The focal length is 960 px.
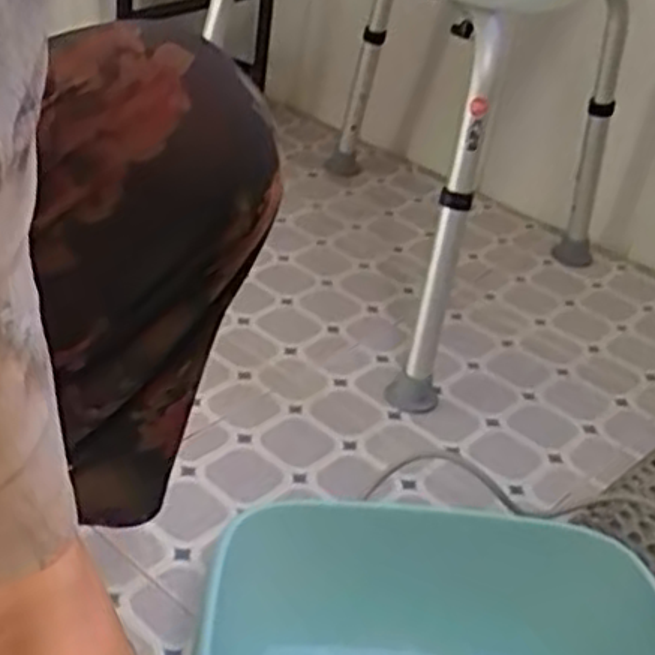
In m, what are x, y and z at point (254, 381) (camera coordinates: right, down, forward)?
(-0.082, 0.060, 1.068)

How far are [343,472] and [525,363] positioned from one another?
33.6 cm

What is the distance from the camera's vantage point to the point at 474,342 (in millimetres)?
1219

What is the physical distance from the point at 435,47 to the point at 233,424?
2.792 feet

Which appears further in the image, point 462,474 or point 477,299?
point 477,299

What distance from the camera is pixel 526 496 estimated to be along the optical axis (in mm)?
941

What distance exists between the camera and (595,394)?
1168 mm

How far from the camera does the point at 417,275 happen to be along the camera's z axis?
1.323m

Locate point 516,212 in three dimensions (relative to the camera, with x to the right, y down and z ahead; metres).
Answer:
(0.299, -0.183, 1.560)

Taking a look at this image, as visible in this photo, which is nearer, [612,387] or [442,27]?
[612,387]

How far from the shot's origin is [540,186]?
4.936 feet

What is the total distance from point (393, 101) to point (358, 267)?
1.475 ft

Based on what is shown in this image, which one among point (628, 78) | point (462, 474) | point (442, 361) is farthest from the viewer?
point (628, 78)

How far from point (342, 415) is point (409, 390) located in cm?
9.3

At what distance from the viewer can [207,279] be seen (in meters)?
0.438

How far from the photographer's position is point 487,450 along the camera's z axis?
104.2 centimetres

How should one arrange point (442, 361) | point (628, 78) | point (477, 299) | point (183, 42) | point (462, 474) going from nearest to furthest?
point (183, 42)
point (462, 474)
point (442, 361)
point (477, 299)
point (628, 78)

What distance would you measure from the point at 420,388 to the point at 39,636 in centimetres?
81.7

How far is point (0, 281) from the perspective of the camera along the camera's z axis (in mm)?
253

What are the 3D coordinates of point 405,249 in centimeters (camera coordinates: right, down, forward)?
(11.0, -11.0, 138.4)

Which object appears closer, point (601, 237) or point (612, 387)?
point (612, 387)

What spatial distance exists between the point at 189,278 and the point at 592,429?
2.494ft

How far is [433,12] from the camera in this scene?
1.568m
